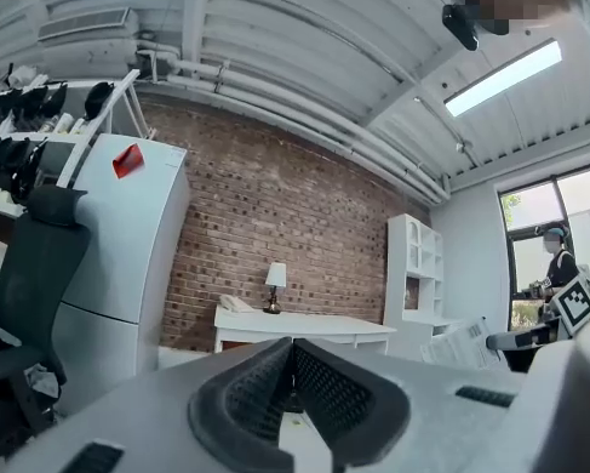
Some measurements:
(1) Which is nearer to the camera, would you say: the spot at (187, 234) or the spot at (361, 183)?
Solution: spot at (187, 234)
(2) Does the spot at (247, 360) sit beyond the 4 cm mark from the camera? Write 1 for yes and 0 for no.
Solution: 1
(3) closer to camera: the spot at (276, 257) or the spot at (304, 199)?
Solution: spot at (276, 257)
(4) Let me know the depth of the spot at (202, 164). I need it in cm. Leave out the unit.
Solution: 140
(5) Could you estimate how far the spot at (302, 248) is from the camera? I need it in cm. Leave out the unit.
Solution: 162
